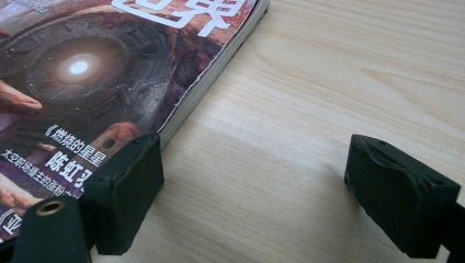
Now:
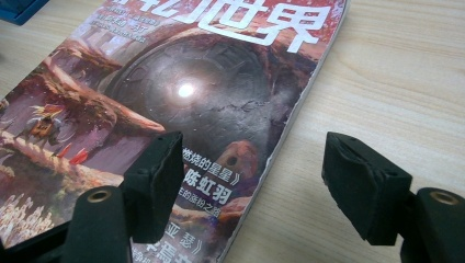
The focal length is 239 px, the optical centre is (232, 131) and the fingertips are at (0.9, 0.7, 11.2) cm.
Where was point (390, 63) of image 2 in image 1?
[302, 57]
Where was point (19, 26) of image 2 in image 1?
out of view
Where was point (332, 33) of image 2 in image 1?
[244, 20]
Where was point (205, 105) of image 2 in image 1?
[96, 84]
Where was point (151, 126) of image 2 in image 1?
[26, 102]
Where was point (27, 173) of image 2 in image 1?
out of view
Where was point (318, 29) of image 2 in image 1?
[232, 15]
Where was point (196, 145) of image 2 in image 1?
[73, 125]
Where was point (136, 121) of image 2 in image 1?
[9, 95]
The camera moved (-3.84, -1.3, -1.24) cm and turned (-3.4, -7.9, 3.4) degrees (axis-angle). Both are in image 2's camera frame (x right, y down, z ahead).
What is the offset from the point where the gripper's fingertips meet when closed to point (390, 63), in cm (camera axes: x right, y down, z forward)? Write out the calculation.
Match in image 1: (302, 57)
Lens distortion: small
Without the rotation = (302, 57) rotated by (3.4, 7.9, -3.4) degrees = (336, 31)
Parallax in x = 336 - 390 = -54 px
Pixels from centre = 336 - 232 = 104 px
Depth = (focal length * move right - pixels from centre * move ahead) / parallax = (239 * (-3.84) - 104 * (-1.24)) / (-54) = (-917.76 - (-128.96)) / (-54) = -788.8 / (-54) = 14.6 cm
Right of the camera: about 9.8 cm
Down from the camera: about -4.2 cm
From the fingertips = (right, down, depth) - fingertips = (9.8, -4.2, 14.6) - (0.9, 0.7, 11.2) = (8.9, -4.9, 3.4) cm
Is that point where the fingertips would close? no
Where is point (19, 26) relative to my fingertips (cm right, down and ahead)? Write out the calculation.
Match in image 1: out of view, so can't triangulate
Estimated depth: about 21.5 cm
Right of the camera = (x - centre x) * depth / focal length = (19 - 232) * 21.5 / 239 = -19.2 cm
Down from the camera = (y - centre y) * depth / focal length = (26 - 131) * 21.5 / 239 = -9.4 cm
From the fingertips = (right, down, depth) - fingertips = (-19.2, -9.4, 21.5) - (0.9, 0.7, 11.2) = (-20.1, -10.1, 10.3) cm
Is that point where the fingertips would close? no
